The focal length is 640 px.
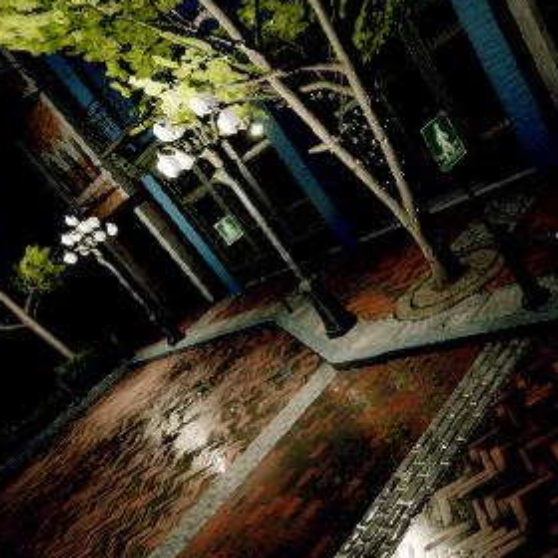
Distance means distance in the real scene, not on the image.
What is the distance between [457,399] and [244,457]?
10.6 ft

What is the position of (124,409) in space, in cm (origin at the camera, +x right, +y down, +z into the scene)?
(-334, 302, 1496)

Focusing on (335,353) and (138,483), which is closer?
(335,353)

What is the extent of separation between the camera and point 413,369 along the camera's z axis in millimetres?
6835

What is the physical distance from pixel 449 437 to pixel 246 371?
637cm

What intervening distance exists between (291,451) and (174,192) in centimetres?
1117

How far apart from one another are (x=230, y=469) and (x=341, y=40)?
16.3 ft

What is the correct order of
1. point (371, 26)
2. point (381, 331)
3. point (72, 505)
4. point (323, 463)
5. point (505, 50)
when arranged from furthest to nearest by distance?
point (72, 505)
point (505, 50)
point (381, 331)
point (371, 26)
point (323, 463)

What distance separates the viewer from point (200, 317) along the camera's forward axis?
60.5ft

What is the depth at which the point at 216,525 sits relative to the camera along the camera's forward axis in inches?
264

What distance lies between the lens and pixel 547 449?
418 cm

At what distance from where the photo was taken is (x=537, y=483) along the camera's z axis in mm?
3936

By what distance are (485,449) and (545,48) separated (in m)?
6.68

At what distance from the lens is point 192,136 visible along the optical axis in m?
8.62

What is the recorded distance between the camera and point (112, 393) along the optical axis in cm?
1767

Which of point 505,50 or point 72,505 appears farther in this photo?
point 72,505

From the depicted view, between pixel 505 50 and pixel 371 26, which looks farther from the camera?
pixel 505 50

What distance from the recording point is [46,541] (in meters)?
10.2

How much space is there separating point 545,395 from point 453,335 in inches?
72.2

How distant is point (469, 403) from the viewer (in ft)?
17.8

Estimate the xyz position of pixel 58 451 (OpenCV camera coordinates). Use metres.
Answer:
(-4.95, 4.10, 15.61)

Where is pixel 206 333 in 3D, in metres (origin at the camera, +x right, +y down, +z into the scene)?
(-1.62, 1.41, 15.71)

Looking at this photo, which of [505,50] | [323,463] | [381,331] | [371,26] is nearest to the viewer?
[323,463]
